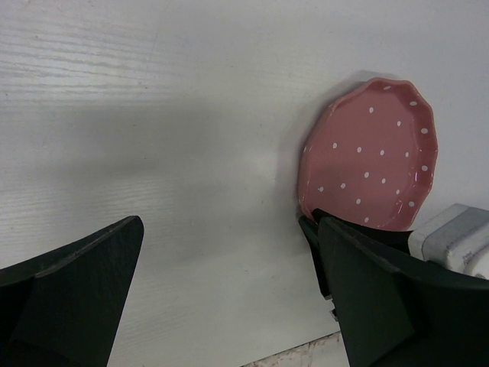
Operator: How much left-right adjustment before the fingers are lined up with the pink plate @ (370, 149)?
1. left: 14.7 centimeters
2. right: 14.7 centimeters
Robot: 2
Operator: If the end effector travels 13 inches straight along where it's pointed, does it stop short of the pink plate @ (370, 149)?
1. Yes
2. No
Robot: 2
